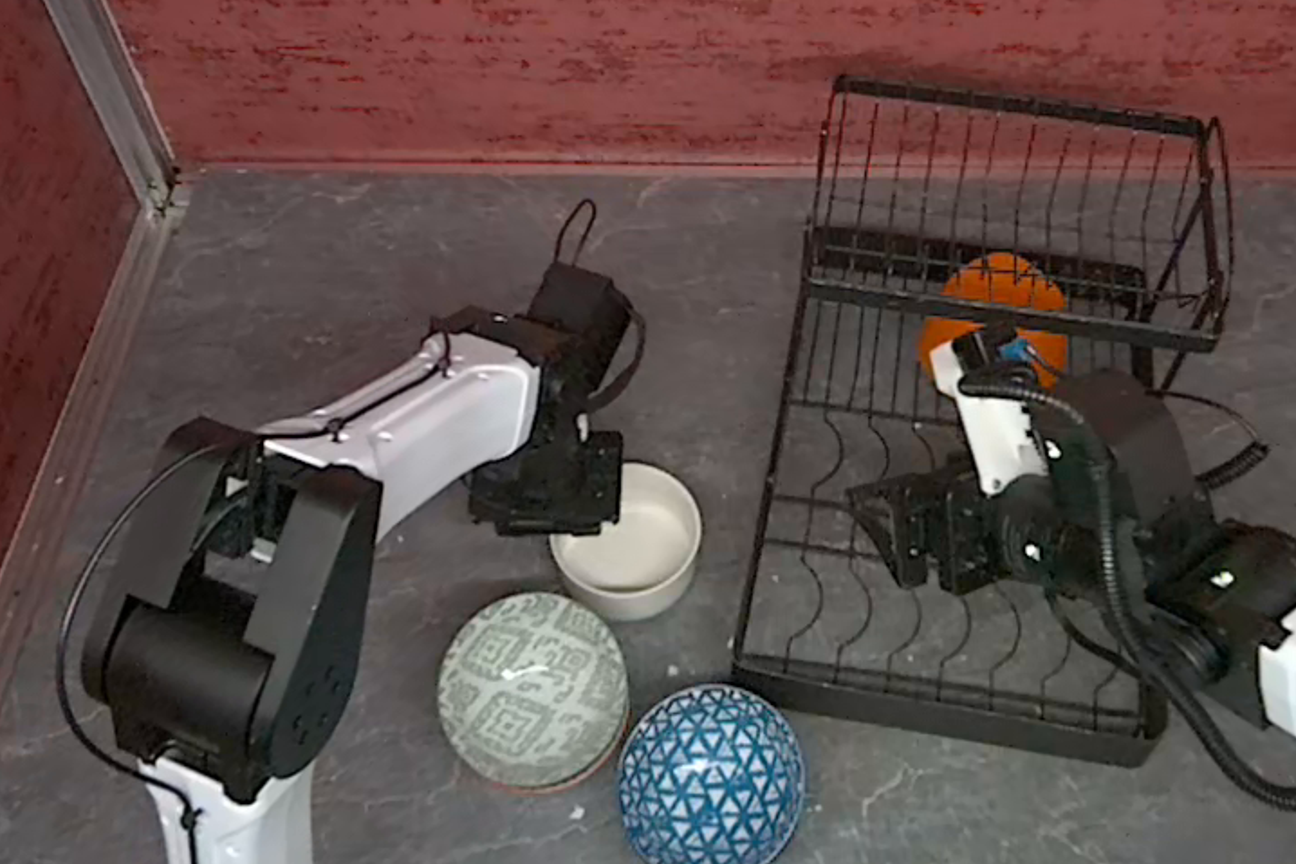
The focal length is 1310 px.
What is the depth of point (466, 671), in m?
0.85
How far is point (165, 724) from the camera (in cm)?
52.5
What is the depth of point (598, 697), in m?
0.86
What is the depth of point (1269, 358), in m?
1.11
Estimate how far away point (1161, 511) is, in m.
0.64
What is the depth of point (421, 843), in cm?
85.2
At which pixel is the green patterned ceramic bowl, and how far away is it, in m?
(536, 689), 0.870 m
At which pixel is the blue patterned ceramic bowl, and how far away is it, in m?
(712, 781), 0.845 m
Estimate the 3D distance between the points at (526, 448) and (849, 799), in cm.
34.8
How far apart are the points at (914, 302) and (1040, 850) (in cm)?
36.7
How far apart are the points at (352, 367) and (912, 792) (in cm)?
56.1
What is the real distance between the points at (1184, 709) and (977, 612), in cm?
36.7
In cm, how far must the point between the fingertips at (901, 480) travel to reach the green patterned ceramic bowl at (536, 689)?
28.0
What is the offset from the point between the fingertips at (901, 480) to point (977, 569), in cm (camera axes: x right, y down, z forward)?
3.1, 3.7, -9.3
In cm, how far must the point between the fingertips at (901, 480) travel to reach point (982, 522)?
10.6
